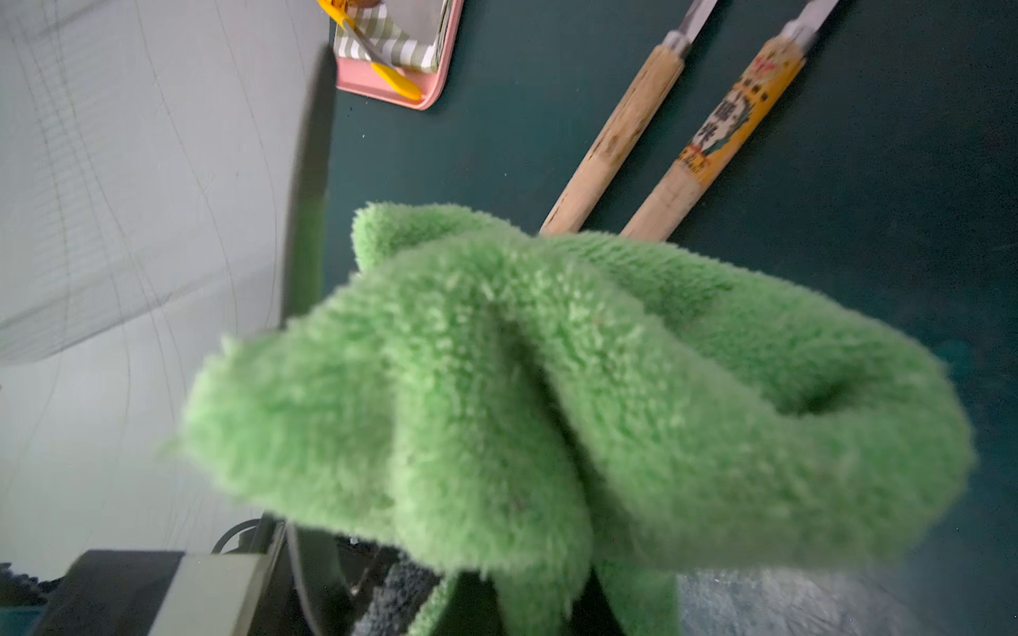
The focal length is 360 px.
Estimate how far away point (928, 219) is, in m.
0.151
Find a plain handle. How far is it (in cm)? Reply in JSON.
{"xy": [655, 78], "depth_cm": 21.0}
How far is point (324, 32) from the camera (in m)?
0.619
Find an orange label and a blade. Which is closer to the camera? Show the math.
Orange label: pixel (772, 71), depth ~ 17.3 cm
Blade: pixel (691, 29), depth ~ 20.9 cm
Compare the depths: 17.3 < 20.9
Closer to the camera: orange label
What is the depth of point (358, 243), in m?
0.075
